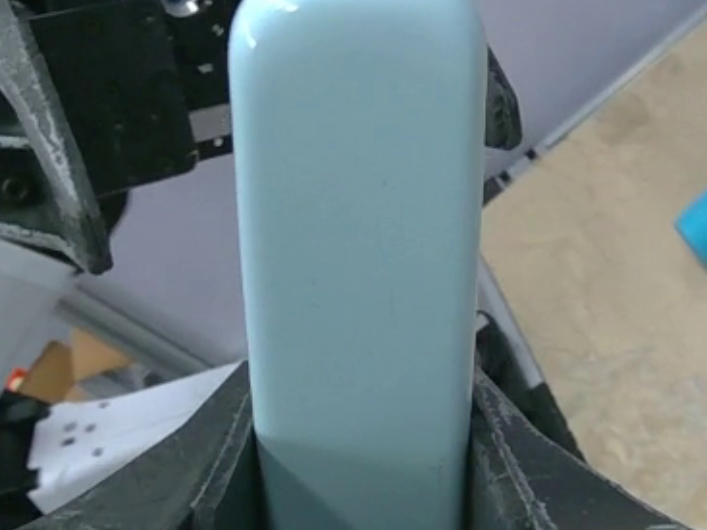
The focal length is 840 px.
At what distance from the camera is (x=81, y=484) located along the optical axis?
0.465 metres

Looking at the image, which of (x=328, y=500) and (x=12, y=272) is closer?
(x=328, y=500)

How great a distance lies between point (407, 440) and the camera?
103 mm

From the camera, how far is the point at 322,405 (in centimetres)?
10.1

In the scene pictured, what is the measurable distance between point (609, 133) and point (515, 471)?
0.593 metres

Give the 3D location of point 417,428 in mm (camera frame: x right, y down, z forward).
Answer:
(8, 20, 102)

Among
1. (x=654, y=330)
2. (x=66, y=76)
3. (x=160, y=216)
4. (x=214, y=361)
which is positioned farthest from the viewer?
(x=214, y=361)

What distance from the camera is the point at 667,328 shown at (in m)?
0.514

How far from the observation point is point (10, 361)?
40.4 cm

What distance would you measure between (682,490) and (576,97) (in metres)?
0.386

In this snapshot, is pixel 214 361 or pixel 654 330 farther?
pixel 214 361

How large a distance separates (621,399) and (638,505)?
1.482 ft

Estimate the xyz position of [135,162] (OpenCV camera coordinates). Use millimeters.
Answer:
(-59, -27, 227)

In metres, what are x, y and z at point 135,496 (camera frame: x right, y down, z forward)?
(-0.022, 0.024, 0.085)

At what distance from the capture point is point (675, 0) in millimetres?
688

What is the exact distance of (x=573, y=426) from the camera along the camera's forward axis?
1.719 feet

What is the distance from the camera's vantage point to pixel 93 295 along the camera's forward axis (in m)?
0.762

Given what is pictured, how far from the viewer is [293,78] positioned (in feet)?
0.276

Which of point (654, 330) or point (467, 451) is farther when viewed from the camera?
point (654, 330)

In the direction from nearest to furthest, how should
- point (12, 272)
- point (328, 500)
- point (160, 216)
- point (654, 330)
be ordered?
point (328, 500), point (12, 272), point (654, 330), point (160, 216)

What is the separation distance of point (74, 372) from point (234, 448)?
75.7 cm

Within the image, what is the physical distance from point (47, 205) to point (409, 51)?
137 millimetres

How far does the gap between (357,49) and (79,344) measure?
2.605ft
